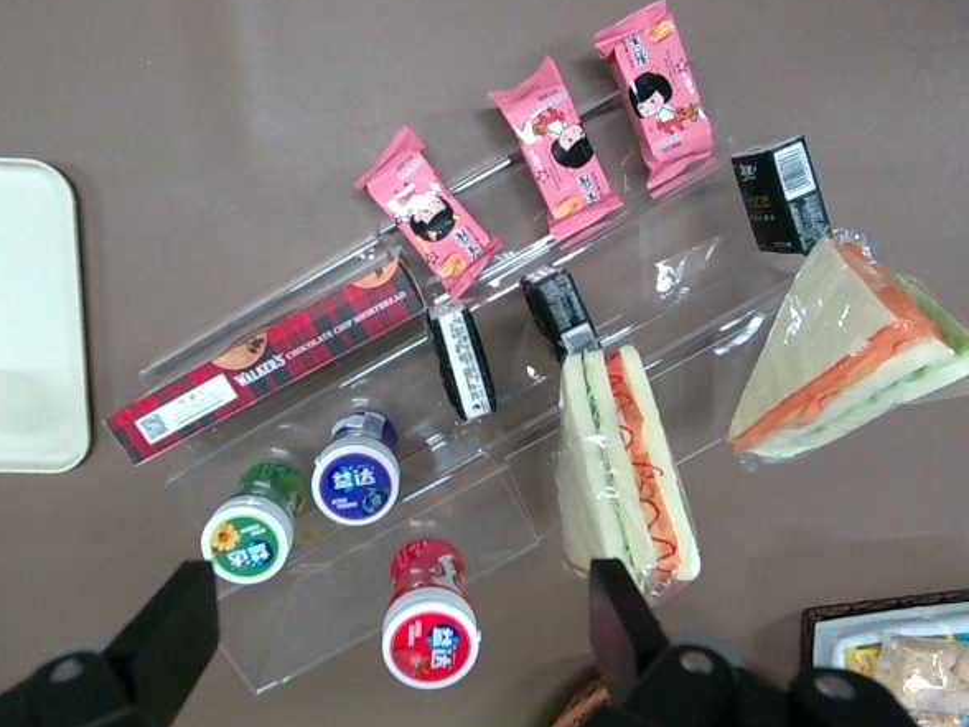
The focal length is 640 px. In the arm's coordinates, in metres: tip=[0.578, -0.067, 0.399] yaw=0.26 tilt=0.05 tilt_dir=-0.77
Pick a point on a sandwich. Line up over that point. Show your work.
Sandwich: at (861, 345)
Going straight down, the gripper lands at: (428, 333)
Offset right in the image ~ 0.231 m
Offset up in the image ~ 0.018 m
Image right, in the arm's axes = (cos(yaw), sin(yaw)) = (cos(0.26), sin(0.26)) = (0.966, 0.257)
Image up, in the arm's axes = (-sin(yaw), cos(yaw)) = (-0.257, 0.966)
Move = offset right * image right + offset up * image up = 0.231 * (0.966, 0.257) + 0.018 * (-0.257, 0.966) = (0.219, 0.077) m
Goal = tip + move = (0.578, -0.067) + (0.219, 0.077) = (0.797, 0.010) m
Distance to move = sqrt(0.219**2 + 0.077**2) = 0.232 m
Lined up to begin with (within 0.02 m)? 0.232 >= 0.02, so no
